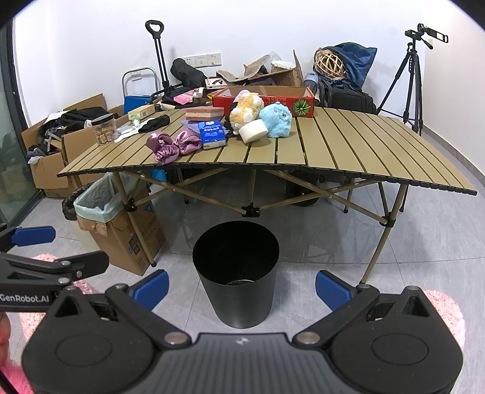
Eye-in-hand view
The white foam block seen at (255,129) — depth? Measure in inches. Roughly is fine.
Roughly 18 in.
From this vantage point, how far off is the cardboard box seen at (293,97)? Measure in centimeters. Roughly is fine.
Roughly 62 cm from the viewpoint.
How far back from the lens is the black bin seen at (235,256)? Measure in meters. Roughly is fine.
About 0.72 m from the camera.
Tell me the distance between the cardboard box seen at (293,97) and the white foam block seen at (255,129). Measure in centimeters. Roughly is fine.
It comes to 28 cm.
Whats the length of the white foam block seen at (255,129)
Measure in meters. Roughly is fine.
Around 0.06 m long.
